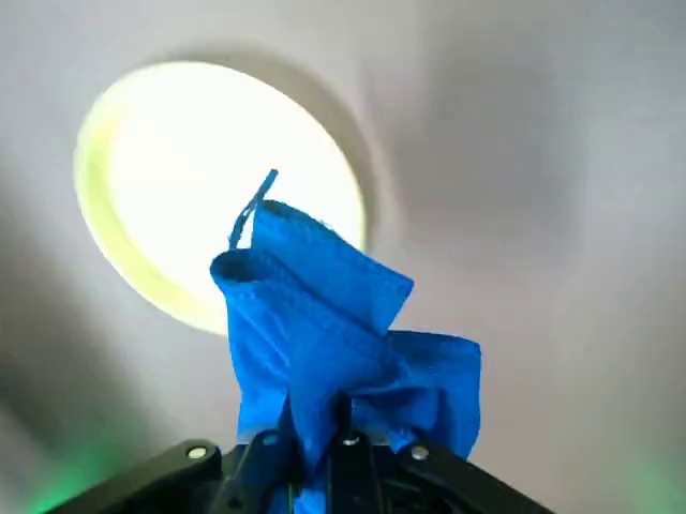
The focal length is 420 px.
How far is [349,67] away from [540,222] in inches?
5.89

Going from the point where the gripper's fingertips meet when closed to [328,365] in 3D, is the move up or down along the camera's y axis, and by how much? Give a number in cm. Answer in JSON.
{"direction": "up", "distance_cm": 2.5}

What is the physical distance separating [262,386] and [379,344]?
4.1cm

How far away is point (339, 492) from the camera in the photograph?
0.081 meters

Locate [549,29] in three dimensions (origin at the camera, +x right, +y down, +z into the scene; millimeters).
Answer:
(105, -117, 210)

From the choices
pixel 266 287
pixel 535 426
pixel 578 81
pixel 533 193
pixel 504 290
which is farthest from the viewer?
pixel 535 426

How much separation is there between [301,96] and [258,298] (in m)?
0.159

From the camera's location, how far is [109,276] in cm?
32.1

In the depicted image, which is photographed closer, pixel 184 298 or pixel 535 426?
pixel 184 298

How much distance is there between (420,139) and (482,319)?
13.9cm

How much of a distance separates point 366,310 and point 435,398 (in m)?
0.040

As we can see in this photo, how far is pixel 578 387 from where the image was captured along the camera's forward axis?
0.322 meters

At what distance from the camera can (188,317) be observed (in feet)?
1.035

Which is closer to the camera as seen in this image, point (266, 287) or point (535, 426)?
point (266, 287)

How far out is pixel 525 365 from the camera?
317 mm

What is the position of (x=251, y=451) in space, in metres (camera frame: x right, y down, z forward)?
(-0.023, 0.048, 0.104)

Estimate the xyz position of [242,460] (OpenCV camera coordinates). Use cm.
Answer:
(-2.5, 4.9, 10.0)

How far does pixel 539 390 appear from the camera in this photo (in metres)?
0.328

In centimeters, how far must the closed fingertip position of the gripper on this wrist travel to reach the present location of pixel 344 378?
4.3

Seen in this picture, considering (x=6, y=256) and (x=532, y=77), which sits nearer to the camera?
(x=532, y=77)

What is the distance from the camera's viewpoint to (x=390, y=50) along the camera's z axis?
223 mm

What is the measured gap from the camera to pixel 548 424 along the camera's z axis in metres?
0.346

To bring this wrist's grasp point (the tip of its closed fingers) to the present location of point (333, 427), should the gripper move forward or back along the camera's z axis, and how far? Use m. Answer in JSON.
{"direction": "back", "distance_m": 0.041}

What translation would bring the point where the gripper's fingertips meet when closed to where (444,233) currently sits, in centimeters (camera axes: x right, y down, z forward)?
(7.4, -7.1, 11.6)

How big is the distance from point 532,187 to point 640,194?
2.48 inches

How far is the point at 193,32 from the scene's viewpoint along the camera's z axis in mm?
230

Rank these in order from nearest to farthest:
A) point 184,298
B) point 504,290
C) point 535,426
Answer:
point 504,290, point 184,298, point 535,426
